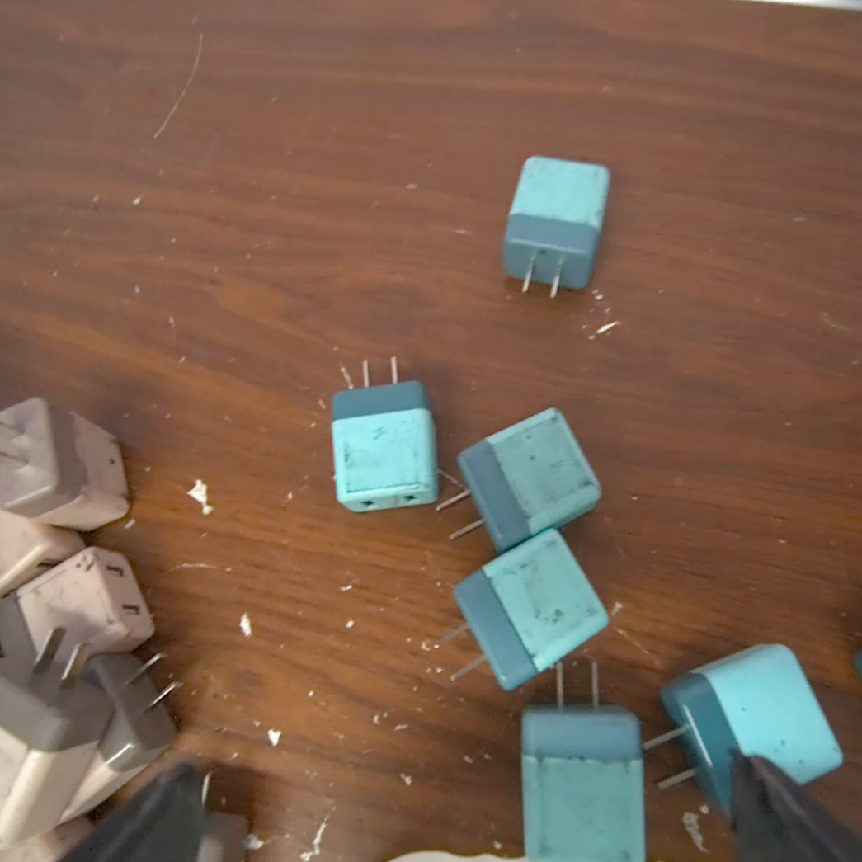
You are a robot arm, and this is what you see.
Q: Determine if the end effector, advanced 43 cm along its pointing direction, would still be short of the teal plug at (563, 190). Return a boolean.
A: false
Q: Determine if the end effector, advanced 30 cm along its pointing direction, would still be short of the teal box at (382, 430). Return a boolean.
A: false
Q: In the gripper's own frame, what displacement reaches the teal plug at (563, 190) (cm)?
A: The gripper should go 5.0 cm to the right, 8.5 cm up and 20.4 cm forward.
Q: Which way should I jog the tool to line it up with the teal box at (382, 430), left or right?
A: Pretty sure it's left.
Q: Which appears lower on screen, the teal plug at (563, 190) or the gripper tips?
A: The gripper tips are lower in the photo.
